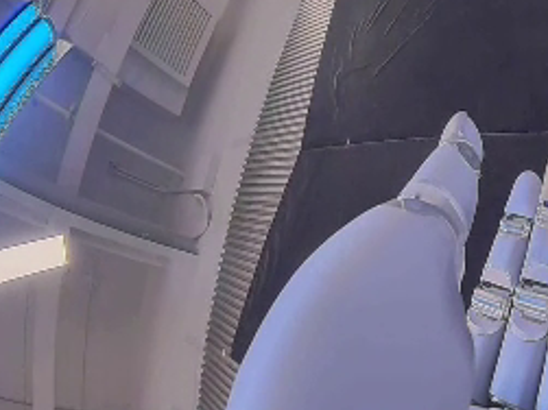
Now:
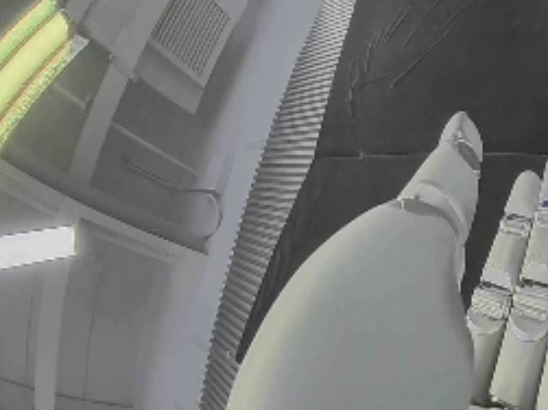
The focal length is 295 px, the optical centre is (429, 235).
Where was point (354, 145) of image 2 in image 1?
[340, 134]
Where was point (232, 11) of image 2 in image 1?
[214, 9]
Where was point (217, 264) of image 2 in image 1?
[208, 264]
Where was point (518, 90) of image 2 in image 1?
[501, 70]
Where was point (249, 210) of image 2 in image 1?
[238, 207]
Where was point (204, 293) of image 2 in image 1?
[196, 293]
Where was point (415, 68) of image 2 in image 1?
[399, 54]
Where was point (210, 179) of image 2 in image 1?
[198, 180]
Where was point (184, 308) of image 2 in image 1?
[177, 310]
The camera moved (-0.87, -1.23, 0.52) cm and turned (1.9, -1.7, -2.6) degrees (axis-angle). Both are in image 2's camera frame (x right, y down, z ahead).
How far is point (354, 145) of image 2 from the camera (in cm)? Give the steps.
Match in image 1: (340, 134)
Lens distortion: too large to triangulate
Estimated depth ≈ 110.4 cm
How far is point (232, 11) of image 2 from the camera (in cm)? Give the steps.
Match in image 1: (214, 9)
Lens distortion: too large to triangulate
Estimated depth ≈ 172.8 cm
